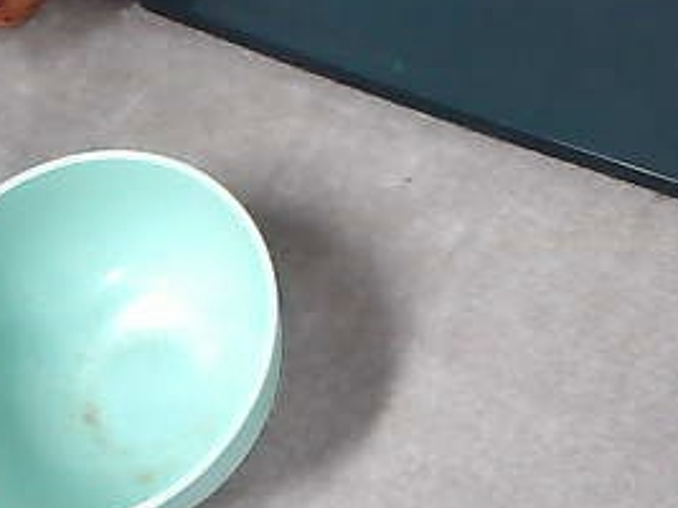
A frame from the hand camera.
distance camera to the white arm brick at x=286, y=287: not visible
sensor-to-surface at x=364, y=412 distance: 35.4cm
